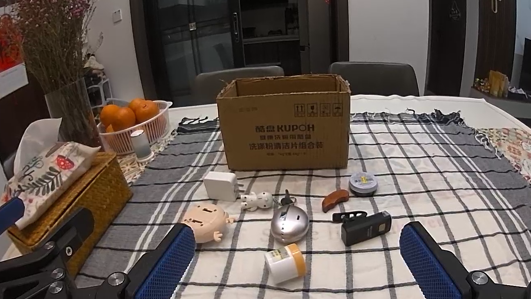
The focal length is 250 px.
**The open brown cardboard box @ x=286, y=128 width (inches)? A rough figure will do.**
That'd be about 9 inches.

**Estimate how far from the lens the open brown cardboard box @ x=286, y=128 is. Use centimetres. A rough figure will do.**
I'd estimate 43 centimetres.

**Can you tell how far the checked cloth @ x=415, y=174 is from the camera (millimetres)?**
About 450 millimetres.

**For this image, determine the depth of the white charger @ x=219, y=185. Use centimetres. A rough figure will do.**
Approximately 40 centimetres.

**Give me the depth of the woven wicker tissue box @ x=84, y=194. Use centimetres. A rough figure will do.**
It's about 29 centimetres away.

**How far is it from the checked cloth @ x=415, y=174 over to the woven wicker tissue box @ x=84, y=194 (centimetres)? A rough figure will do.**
roughly 59 centimetres

